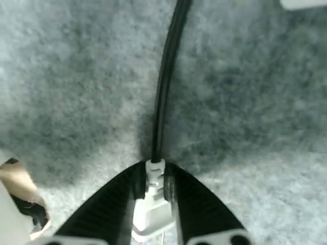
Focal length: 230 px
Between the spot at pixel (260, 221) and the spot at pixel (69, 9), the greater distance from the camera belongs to the spot at pixel (260, 221).
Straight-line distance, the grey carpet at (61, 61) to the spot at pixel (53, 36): 1.0 centimetres.
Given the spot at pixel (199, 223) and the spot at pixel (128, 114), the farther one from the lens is the spot at pixel (128, 114).
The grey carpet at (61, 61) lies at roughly 9.7 centimetres from the camera.
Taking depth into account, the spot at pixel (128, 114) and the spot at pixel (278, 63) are 6.5 centimetres apart.
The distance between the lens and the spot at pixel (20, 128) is 11.4 centimetres.
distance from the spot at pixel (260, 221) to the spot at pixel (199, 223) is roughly 5.9 centimetres
